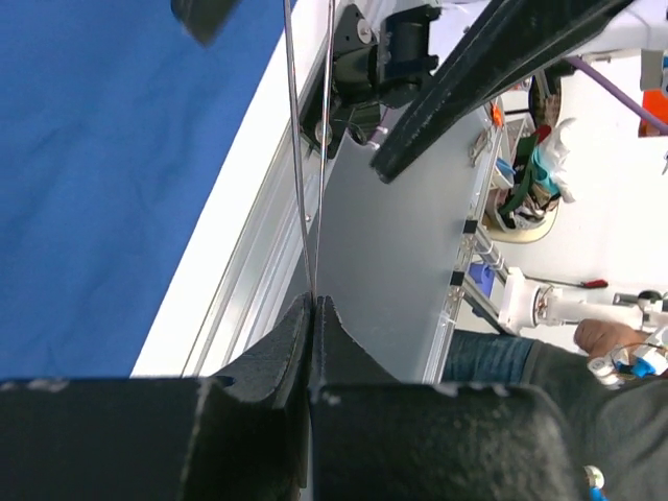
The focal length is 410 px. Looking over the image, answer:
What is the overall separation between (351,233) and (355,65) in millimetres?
211

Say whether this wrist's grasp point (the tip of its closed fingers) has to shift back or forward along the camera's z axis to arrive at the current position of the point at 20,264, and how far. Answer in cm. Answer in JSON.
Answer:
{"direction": "forward", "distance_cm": 12.6}

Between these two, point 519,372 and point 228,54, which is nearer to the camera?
point 228,54

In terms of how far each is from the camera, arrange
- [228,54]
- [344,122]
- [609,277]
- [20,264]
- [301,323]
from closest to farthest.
[301,323], [20,264], [228,54], [344,122], [609,277]

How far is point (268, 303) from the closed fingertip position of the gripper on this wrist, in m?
0.322

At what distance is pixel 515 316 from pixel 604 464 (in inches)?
13.89

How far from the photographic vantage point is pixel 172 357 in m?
0.374

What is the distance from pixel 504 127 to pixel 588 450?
774 millimetres

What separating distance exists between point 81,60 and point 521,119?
1.321 m

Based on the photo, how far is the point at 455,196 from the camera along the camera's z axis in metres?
0.813

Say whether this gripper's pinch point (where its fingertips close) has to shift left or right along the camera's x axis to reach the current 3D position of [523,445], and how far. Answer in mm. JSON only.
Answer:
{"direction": "right", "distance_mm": 19}

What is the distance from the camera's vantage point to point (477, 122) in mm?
869

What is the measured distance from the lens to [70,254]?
0.980 feet

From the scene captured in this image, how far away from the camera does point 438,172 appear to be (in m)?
0.753

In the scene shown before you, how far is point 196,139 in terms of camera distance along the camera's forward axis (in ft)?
1.216

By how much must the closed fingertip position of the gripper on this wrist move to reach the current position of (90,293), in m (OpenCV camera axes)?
(-0.180, 0.012, 0.162)

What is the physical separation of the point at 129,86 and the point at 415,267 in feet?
1.715

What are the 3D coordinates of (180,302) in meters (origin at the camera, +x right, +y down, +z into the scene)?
(-0.139, 0.043, 0.376)

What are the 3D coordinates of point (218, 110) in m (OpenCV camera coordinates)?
(-0.107, -0.137, 0.385)

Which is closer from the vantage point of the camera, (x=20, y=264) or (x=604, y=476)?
(x=20, y=264)

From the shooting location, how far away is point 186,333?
1.258 feet

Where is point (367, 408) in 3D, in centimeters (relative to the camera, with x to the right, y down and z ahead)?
(0.3, 1.2, 3.2)

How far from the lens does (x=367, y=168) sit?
582 mm

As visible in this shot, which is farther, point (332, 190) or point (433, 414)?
point (332, 190)

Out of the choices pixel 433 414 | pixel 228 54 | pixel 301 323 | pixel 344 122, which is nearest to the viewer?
pixel 433 414

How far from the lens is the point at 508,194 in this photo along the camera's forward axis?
130.6 cm

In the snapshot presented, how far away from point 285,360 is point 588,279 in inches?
98.22
